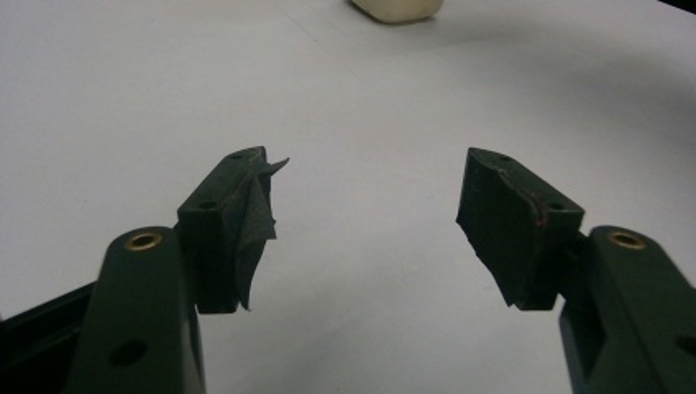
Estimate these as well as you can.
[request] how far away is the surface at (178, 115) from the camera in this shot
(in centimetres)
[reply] 20.7
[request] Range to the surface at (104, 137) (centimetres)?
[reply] 18.8
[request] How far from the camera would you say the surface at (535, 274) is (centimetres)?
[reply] 8.1
